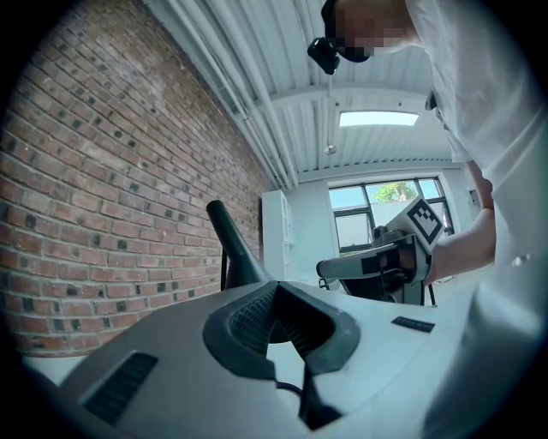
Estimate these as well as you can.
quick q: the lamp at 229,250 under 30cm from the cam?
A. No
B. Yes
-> B
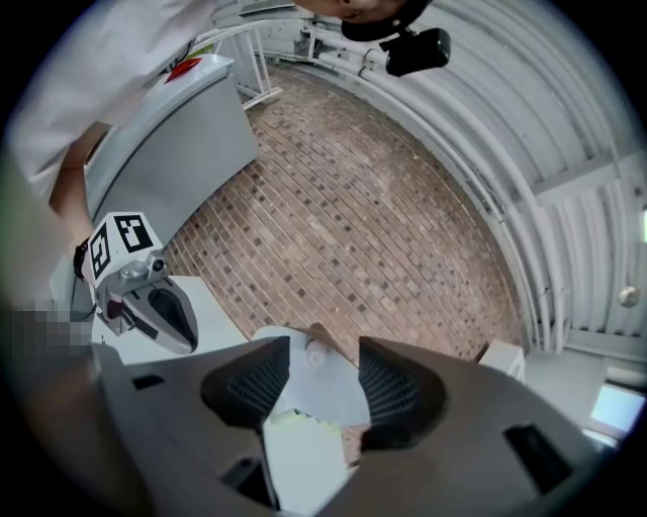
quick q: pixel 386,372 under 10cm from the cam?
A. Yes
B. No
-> A
